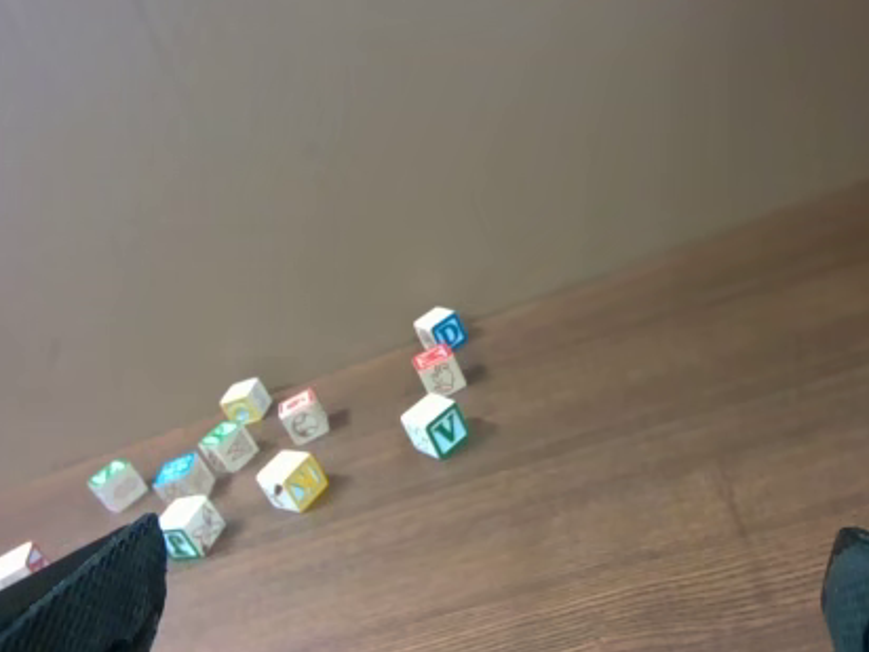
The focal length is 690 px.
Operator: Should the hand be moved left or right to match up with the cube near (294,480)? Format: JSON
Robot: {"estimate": "left"}
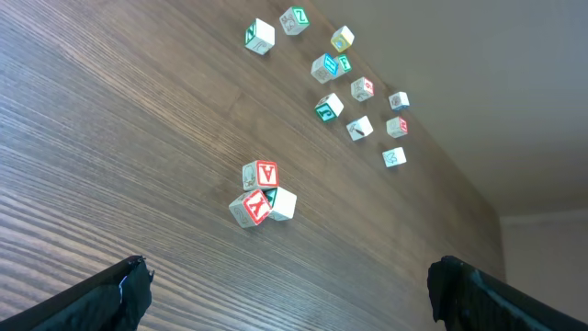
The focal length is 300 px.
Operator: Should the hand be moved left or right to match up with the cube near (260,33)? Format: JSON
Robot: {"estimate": "left"}
